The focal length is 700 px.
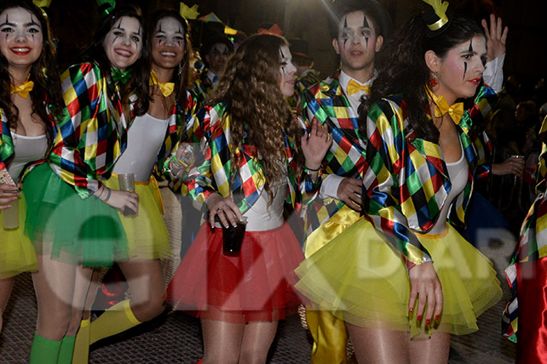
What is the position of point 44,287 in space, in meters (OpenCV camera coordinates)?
(-1.10, 0.51, 3.35)

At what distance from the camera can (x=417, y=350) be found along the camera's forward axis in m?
2.81

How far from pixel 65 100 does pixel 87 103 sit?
0.11m

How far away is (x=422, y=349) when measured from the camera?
2809 mm

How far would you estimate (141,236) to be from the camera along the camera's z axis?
3.88 metres

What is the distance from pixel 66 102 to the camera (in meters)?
3.50

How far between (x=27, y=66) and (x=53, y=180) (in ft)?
1.89

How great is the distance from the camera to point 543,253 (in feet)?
10.1

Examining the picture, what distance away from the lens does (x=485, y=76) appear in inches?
148

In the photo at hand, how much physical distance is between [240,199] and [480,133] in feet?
4.17

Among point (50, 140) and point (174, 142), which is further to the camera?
point (174, 142)

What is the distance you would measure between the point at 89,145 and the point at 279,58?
107cm

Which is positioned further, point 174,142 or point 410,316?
point 174,142

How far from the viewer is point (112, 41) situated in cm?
383

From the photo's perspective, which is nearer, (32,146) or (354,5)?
(32,146)

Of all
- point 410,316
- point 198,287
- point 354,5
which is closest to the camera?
point 410,316

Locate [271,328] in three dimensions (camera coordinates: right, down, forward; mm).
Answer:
(-10, 680, 3236)

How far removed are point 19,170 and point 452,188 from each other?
2.05 meters

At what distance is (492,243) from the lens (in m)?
5.25

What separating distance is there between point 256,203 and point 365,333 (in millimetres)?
909

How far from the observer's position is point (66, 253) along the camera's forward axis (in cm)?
337

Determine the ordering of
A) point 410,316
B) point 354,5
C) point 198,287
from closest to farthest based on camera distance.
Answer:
point 410,316 < point 198,287 < point 354,5

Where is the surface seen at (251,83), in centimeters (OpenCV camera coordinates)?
(-11, -48, 342)
